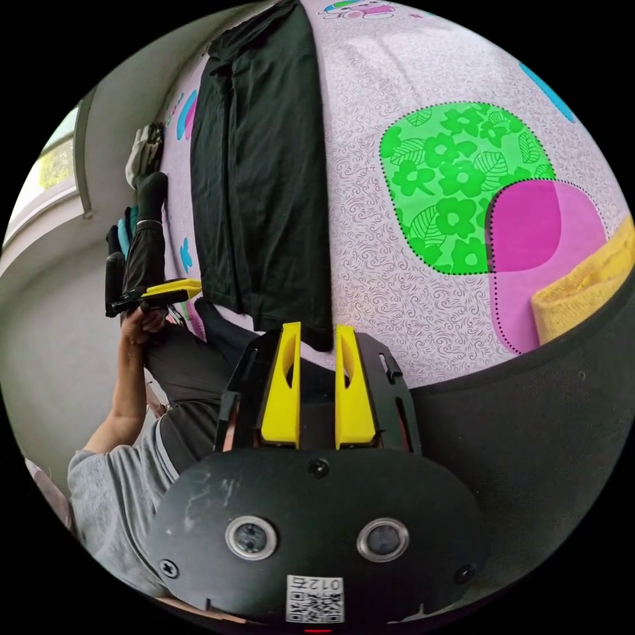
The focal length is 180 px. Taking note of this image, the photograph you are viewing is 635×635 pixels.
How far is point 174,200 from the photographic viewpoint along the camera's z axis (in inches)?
14.51

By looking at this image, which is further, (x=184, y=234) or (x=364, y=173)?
(x=184, y=234)

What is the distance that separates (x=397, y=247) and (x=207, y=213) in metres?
0.325

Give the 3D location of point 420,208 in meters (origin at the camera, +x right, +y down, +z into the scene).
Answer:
(0.079, -0.088, 0.116)

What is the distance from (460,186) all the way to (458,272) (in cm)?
6.7

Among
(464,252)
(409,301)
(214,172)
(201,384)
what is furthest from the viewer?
(201,384)

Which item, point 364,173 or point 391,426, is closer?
point 391,426

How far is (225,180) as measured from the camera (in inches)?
8.22

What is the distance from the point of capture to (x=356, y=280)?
17.4 centimetres

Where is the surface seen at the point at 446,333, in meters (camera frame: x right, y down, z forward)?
(0.114, 0.010, 0.142)

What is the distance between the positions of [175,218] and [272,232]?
0.459m

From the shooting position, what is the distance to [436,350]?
15.4cm

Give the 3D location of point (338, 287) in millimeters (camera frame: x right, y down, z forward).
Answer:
(19, -36, 189)

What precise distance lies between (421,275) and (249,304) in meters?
0.251

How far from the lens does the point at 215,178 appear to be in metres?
0.217

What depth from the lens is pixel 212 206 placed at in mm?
249

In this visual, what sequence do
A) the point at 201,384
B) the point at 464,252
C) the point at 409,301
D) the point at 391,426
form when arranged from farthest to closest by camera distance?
the point at 201,384
the point at 409,301
the point at 464,252
the point at 391,426

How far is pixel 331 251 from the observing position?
0.176m

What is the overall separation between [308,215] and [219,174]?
0.625 ft

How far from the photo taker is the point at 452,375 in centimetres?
15.1

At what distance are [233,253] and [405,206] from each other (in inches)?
9.99

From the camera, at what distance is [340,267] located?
177mm

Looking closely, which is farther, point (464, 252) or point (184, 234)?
point (184, 234)
